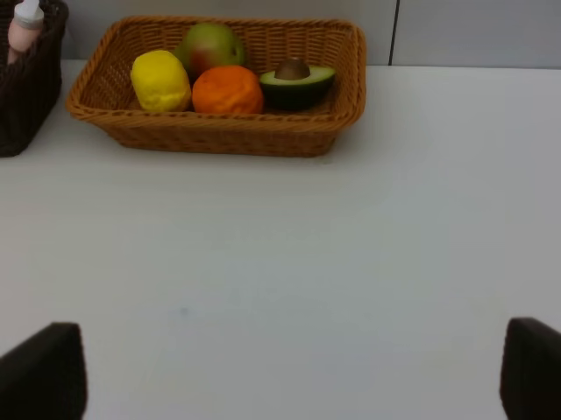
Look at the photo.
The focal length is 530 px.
In which direction and by how much should the end effector translate sideways to align with the tan basket seen at (220, 135) (cm)? Left by 6.3 centimeters
How far ahead of your fingertips is the tan basket seen at (220, 135), counting only the way the gripper faces (cm)? 42.1 centimeters
